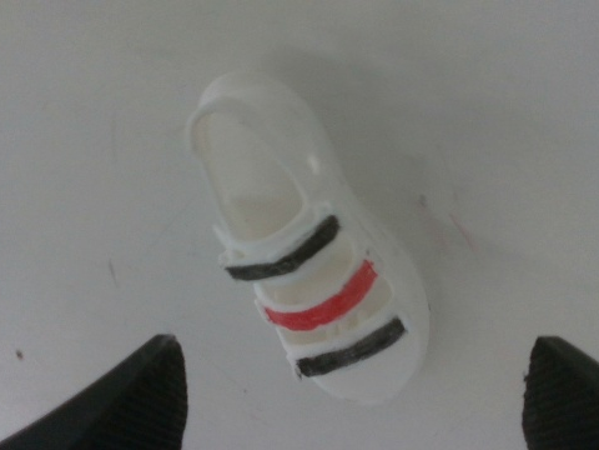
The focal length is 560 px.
The distance from the camera to the shoe at (x=323, y=263) is 8 inches.
